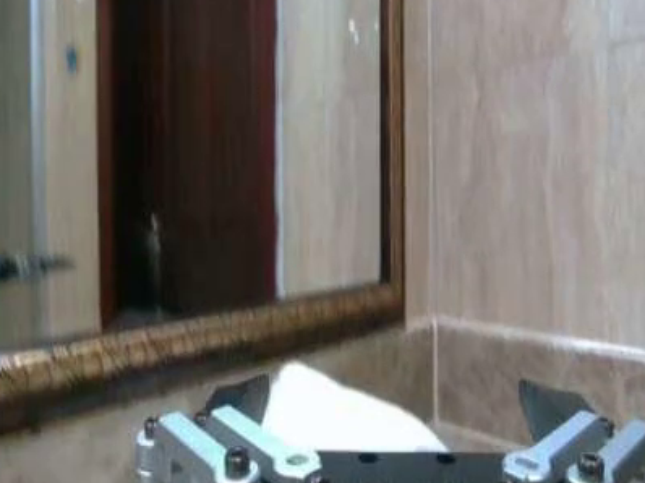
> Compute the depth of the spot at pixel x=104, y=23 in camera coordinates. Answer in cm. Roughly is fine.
approx. 151 centimetres
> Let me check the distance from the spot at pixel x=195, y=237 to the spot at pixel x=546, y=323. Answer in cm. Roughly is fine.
approx. 97 centimetres
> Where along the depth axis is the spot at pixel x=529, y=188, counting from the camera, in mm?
approx. 712 millimetres
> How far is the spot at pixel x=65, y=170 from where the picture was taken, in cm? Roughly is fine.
approx. 174 centimetres
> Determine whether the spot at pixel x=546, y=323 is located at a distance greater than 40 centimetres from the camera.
yes
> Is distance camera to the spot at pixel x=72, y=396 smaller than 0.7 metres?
yes
